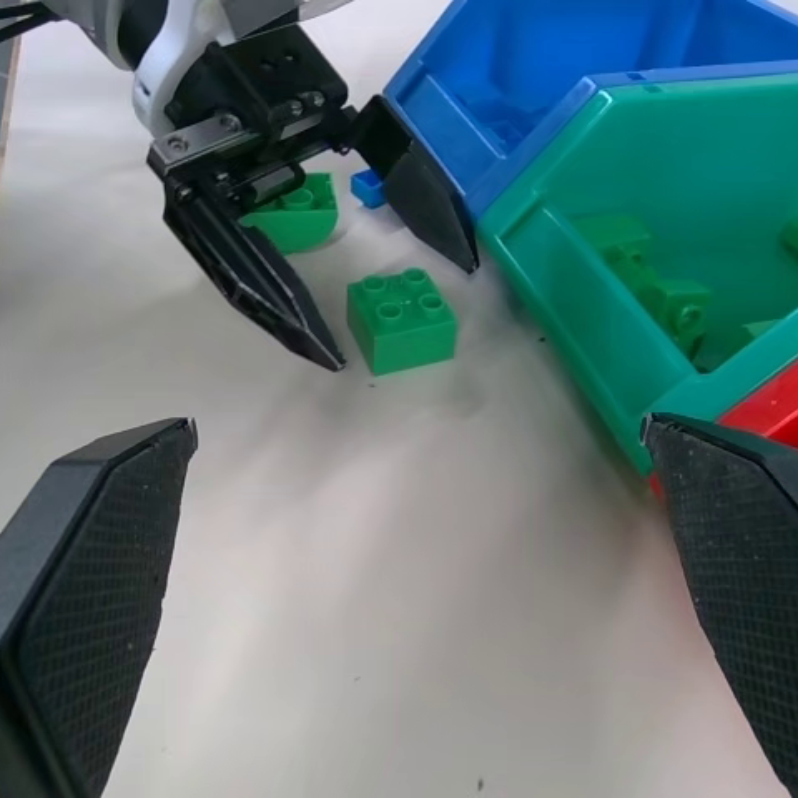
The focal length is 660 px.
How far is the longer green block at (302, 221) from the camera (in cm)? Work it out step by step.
Physical size ~ 2.3 cm
Opposite edges: (286, 197), (318, 245)
Size in pixels = sqrt((318 - 286)**2 + (245 - 197)**2) = 58 px
Distance from the camera = focal length * physical size / size in pixels = 660 * 2.3 / 58 = 26.2 cm
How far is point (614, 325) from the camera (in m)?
0.20
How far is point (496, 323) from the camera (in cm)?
25.6
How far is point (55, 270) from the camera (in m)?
0.26
